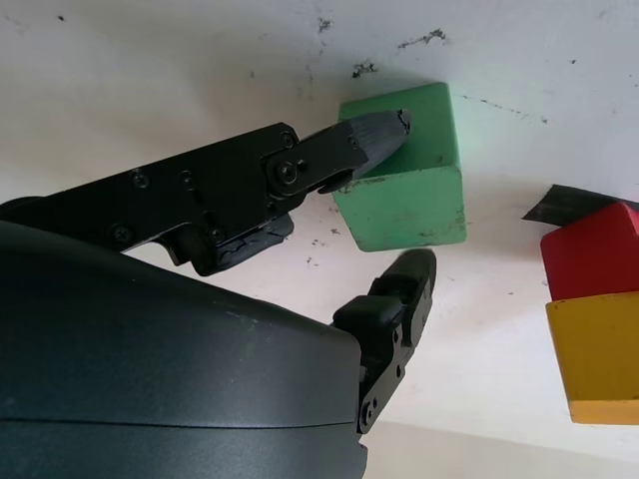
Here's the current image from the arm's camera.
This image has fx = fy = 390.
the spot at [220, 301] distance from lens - 2.6 in
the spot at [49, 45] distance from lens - 6.9 in
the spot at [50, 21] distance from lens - 6.5 in
